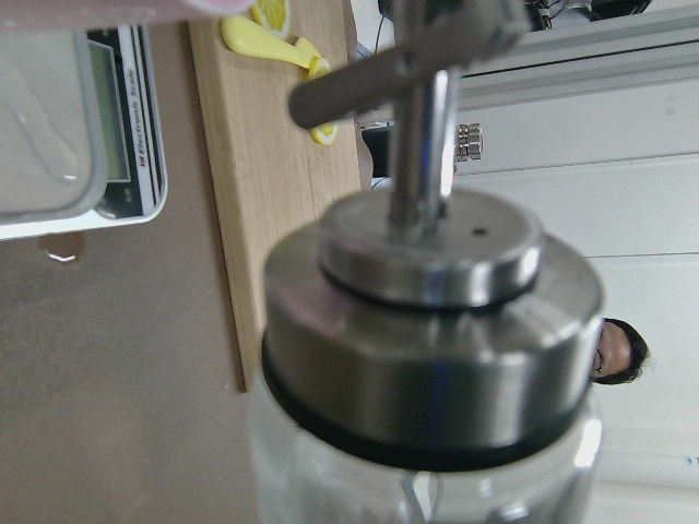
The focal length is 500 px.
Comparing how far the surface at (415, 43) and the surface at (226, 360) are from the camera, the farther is the surface at (226, 360).
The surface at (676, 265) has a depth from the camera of 2.141 m.
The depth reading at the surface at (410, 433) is 0.201 m.
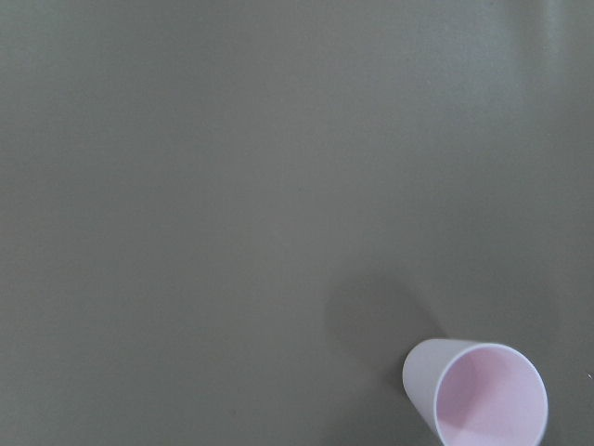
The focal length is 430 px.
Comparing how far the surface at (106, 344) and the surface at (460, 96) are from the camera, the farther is the surface at (460, 96).
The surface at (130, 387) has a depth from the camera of 0.207 m.
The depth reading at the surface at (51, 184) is 0.212 m.
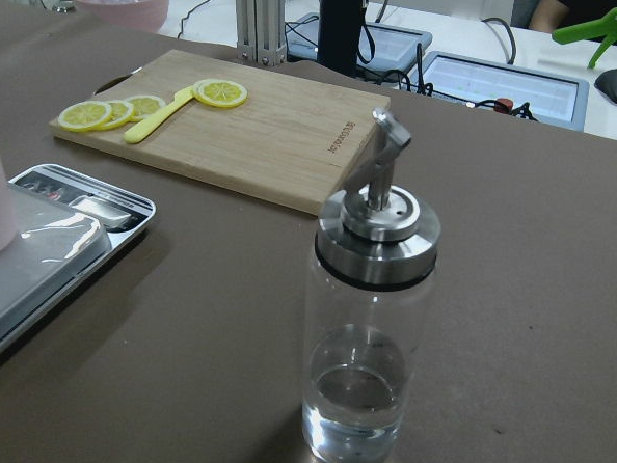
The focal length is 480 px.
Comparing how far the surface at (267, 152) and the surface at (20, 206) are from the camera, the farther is the surface at (267, 152).
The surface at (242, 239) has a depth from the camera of 0.428 m.
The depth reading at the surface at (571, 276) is 0.407 m.
